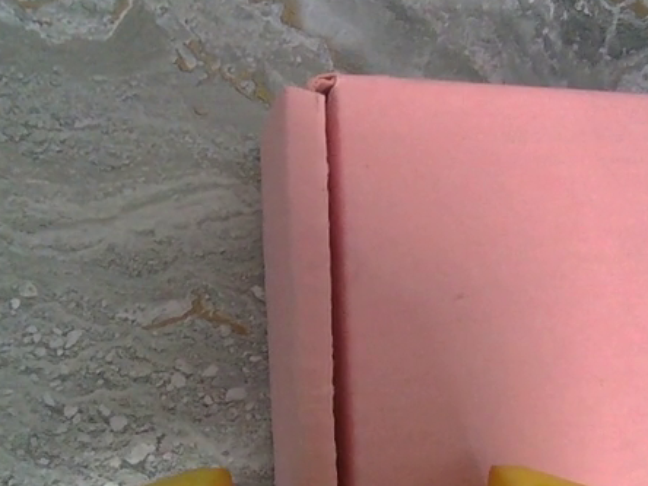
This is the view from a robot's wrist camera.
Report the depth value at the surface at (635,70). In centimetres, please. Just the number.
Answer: 15.6
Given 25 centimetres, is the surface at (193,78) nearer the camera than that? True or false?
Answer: True.
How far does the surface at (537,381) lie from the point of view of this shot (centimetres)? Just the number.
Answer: 9.8
